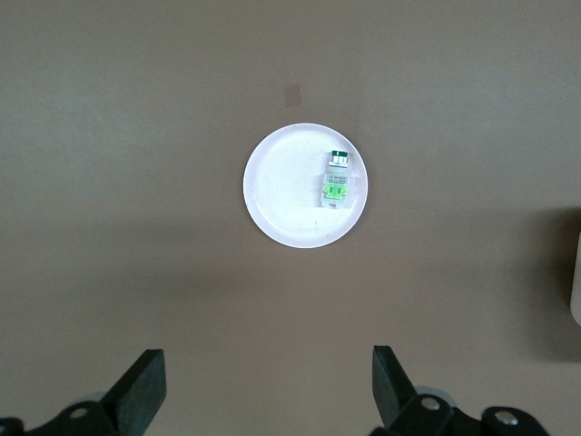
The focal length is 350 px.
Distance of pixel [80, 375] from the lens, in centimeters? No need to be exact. 60 cm.
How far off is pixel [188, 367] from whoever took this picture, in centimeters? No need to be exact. 59 cm.
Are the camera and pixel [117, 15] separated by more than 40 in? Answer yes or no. No.
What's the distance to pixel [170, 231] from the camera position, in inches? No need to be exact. 22 in.
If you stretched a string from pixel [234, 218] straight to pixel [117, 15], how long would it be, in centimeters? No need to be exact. 34 cm.
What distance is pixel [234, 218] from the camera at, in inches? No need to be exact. 22 in.
